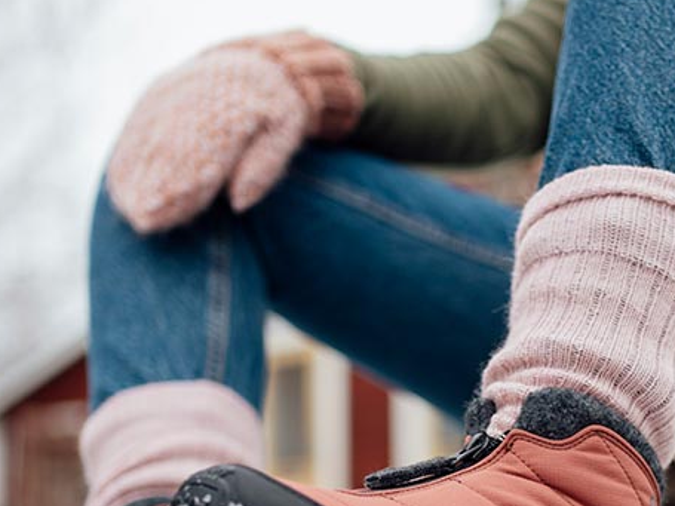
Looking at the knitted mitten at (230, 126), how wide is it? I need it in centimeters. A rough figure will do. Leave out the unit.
10
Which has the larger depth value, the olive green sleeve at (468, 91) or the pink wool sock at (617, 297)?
olive green sleeve
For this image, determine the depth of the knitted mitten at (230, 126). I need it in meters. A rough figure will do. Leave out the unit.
1.24
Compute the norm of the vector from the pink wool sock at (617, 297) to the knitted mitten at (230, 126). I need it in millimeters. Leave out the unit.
364
